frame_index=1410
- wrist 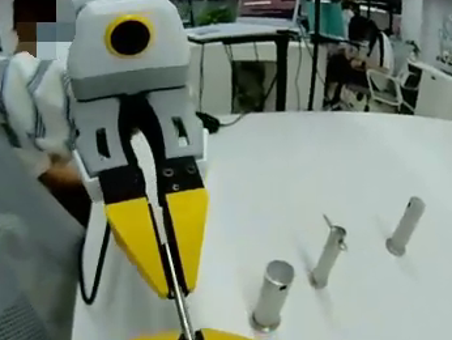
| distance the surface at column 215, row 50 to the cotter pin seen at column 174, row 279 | 147.2 centimeters |
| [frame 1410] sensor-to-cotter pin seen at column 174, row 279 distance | 11.0 centimeters |
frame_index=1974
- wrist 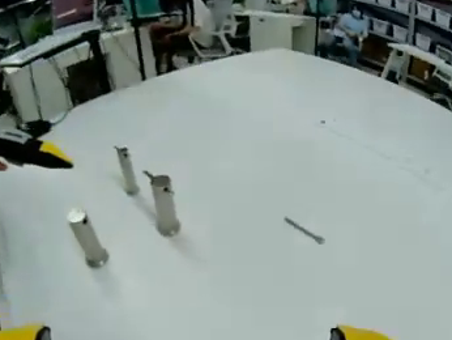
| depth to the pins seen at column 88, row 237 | 22.4 centimeters |
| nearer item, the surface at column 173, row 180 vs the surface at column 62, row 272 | the surface at column 62, row 272 |
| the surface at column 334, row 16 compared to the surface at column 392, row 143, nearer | the surface at column 392, row 143 |
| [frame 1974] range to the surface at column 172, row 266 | 25.2 centimeters |
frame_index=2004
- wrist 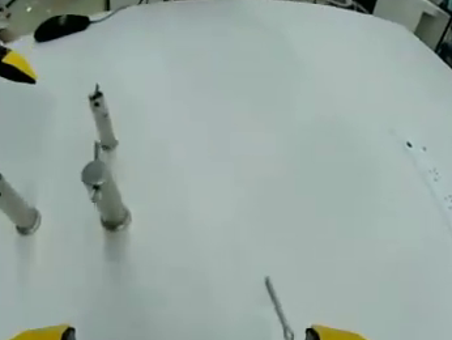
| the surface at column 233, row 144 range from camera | 27.1 centimeters |
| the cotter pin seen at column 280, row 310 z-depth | 18.1 centimeters |
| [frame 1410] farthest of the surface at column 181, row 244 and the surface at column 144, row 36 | the surface at column 144, row 36 |
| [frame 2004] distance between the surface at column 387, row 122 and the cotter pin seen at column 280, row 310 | 29.9 centimeters |
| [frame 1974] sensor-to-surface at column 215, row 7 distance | 248.4 centimeters |
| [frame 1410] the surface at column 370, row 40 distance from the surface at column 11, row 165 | 234.8 centimeters |
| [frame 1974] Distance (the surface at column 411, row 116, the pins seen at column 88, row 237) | 76.1 centimeters |
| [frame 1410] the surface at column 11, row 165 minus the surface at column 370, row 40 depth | -160.1 centimeters |
